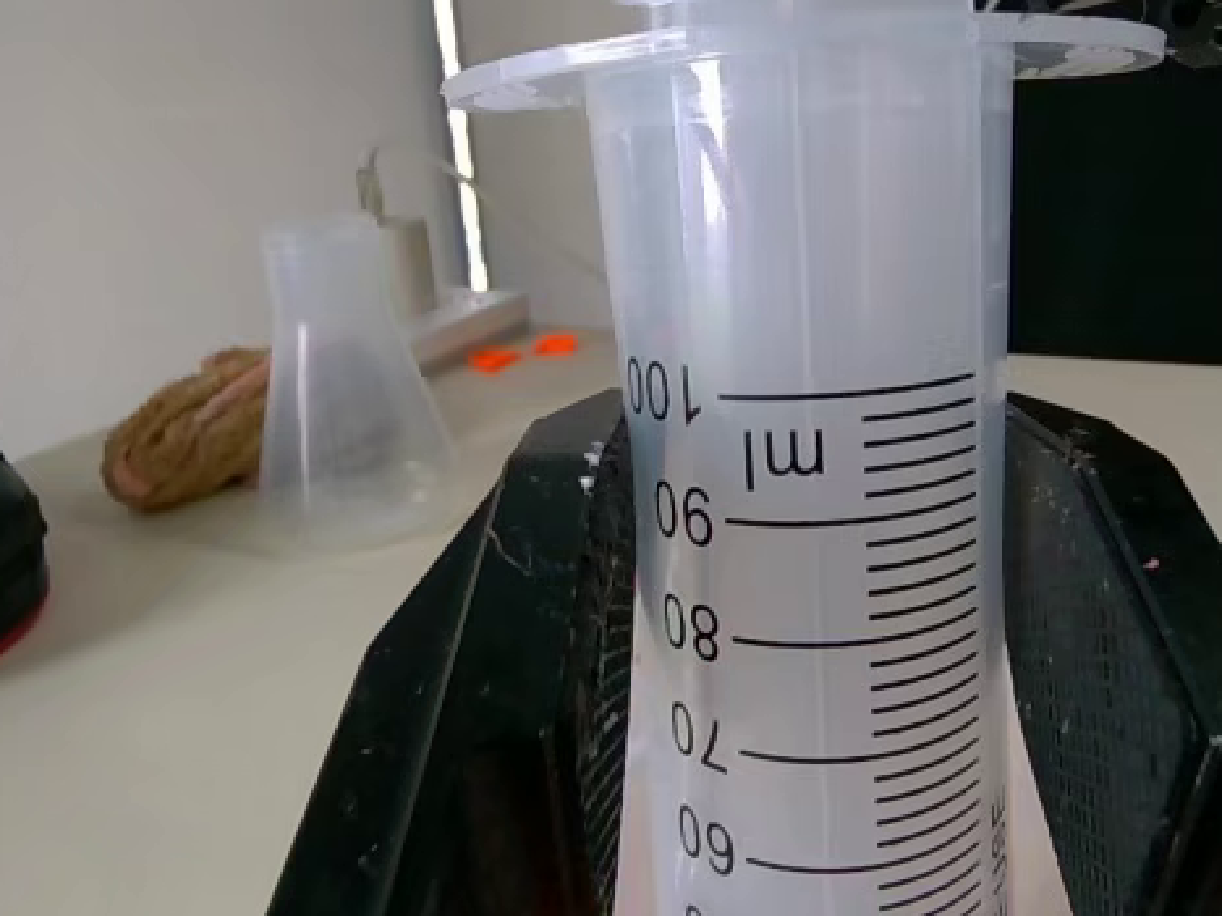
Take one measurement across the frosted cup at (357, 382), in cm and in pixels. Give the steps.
Real span ≈ 6.2 cm
Edge pixels: (270, 382), (422, 382)
Span in pixels = 422 - 270 = 152 px
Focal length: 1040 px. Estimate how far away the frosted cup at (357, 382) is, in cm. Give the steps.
Depth = focal length × real span / span in pixels = 1040 × 6.2 / 152 = 42.4 cm
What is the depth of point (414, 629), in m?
0.07
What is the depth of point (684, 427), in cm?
8.7
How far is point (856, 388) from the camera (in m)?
0.08
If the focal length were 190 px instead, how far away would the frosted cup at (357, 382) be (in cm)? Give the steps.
Depth = focal length × real span / span in pixels = 190 × 6.2 / 152 = 7.8 cm
